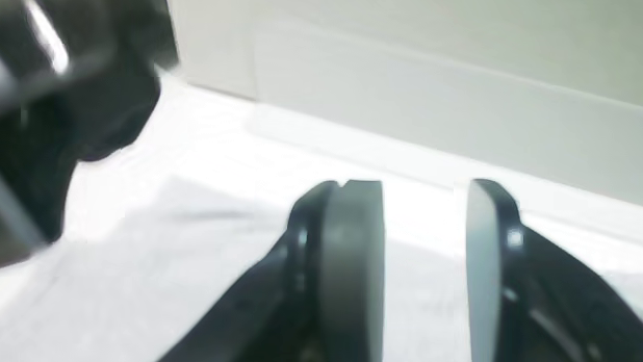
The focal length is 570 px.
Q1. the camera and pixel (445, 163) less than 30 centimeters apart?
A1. no

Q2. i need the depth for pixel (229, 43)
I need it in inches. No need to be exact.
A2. 24 inches

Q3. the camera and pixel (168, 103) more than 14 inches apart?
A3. yes

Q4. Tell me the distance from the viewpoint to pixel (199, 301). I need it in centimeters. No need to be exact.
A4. 42 centimeters

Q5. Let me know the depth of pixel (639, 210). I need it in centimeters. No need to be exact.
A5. 49 centimeters

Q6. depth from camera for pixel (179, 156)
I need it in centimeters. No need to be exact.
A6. 57 centimeters

